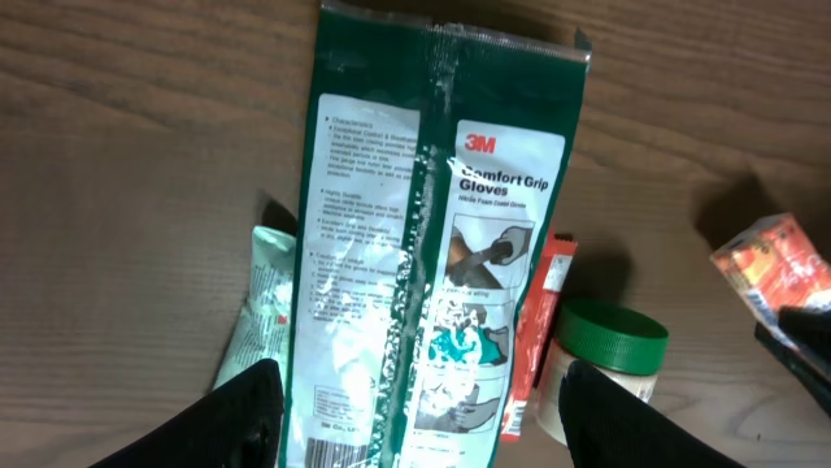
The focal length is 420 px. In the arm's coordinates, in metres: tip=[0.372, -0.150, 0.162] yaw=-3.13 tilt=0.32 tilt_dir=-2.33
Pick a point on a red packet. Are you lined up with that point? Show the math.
Red packet: pixel (558, 251)
Spot straight below the gripper: (360, 245)
Gap right in the picture ≈ 0.135 m
Gap up in the picture ≈ -0.020 m
Picture right, in the arm's axes = (cos(yaw), sin(yaw)) = (cos(-3.13), sin(-3.13)) = (-1.000, -0.012)
Picture up, in the arm's axes = (-sin(yaw), cos(yaw)) = (0.012, -1.000)
Move = gap right × picture right + gap up × picture up = 0.135 × (-1.000, -0.012) + (-0.020) × (0.012, -1.000) = (-0.135, 0.018) m
Target = tip + move = (0.372, -0.150) + (-0.135, 0.018) = (0.237, -0.132) m
Length of the move = √((-0.135)² + 0.018²) = 0.136 m
Lined up (within 0.02 m)? 0.136 ≥ 0.02, so no
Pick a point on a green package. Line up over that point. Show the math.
Green package: pixel (446, 102)
Spot straight below the gripper: (360, 245)
Gap right in the picture ≈ 0.045 m
Gap up in the picture ≈ 0.071 m
Picture right, in the arm's axes = (cos(yaw), sin(yaw)) = (cos(-3.13), sin(-3.13)) = (-1.000, -0.012)
Picture up, in the arm's axes = (-sin(yaw), cos(yaw)) = (0.012, -1.000)
Move = gap right × picture right + gap up × picture up = 0.045 × (-1.000, -0.012) + 0.071 × (0.012, -1.000) = (-0.044, -0.072) m
Target = tip + move = (0.372, -0.150) + (-0.044, -0.072) = (0.328, -0.222) m
Length of the move = √((-0.044)² + (-0.072)²) = 0.084 m
Lined up already (within 0.02 m)? 0.084 ≥ 0.02, so no
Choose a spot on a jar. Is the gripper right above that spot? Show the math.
Jar: pixel (607, 336)
Spot straight below the gripper: (360, 245)
Gap right in the picture ≈ 0.142 m
Gap up in the picture ≈ -0.059 m
Picture right, in the arm's axes = (cos(yaw), sin(yaw)) = (cos(-3.13), sin(-3.13)) = (-1.000, -0.012)
Picture up, in the arm's axes = (-sin(yaw), cos(yaw)) = (0.012, -1.000)
Move = gap right × picture right + gap up × picture up = 0.142 × (-1.000, -0.012) + (-0.059) × (0.012, -1.000) = (-0.143, 0.057) m
Target = tip + move = (0.372, -0.150) + (-0.143, 0.057) = (0.229, -0.093) m
Length of the move = √((-0.143)² + 0.057²) = 0.154 m
Lined up (within 0.02 m)? 0.154 ≥ 0.02, so no
